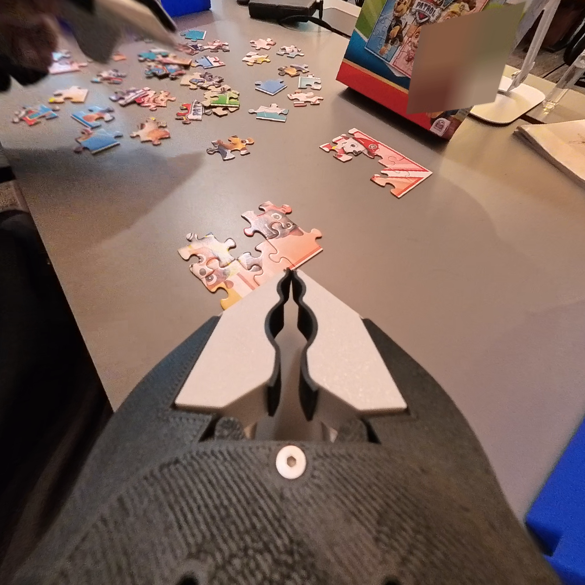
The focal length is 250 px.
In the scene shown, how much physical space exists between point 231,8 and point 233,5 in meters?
0.023

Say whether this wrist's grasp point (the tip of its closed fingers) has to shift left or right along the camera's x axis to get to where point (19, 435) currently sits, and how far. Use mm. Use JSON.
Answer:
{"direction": "left", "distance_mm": 191}

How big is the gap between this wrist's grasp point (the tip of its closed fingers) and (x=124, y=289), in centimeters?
13.4

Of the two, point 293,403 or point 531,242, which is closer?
point 293,403

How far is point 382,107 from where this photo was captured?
0.351m

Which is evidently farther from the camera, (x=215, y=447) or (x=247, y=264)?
(x=247, y=264)

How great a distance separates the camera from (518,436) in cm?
15.0

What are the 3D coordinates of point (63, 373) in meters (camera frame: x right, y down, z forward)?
(-0.192, 0.068, 0.206)

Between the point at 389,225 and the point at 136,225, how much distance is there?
0.765 ft

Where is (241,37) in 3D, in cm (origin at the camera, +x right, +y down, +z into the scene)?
(-9.5, -47.3, 45.5)

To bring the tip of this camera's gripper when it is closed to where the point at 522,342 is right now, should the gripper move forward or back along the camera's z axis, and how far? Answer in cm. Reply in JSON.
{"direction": "forward", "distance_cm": 2.9}

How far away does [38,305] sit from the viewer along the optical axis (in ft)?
0.670

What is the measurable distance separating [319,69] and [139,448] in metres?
0.536

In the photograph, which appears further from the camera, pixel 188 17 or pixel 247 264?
pixel 188 17

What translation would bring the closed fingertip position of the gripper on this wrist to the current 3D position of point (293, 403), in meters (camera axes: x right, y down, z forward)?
(0.001, 0.084, 0.001)

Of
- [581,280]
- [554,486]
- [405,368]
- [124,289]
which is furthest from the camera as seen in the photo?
[581,280]

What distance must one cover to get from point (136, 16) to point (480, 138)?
0.395 metres

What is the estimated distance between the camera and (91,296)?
18.3cm

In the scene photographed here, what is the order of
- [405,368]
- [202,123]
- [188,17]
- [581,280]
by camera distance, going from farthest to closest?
[188,17]
[202,123]
[581,280]
[405,368]

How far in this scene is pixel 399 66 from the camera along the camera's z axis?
0.971 feet

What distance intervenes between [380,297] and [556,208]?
23.6 cm

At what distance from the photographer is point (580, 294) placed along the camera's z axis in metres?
0.206

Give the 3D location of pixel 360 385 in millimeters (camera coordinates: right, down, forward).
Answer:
(19, 26, 69)

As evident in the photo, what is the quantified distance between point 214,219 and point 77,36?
0.611 feet

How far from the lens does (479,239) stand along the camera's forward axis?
0.760 feet

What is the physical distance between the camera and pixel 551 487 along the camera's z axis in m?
0.132

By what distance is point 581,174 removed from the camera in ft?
0.920
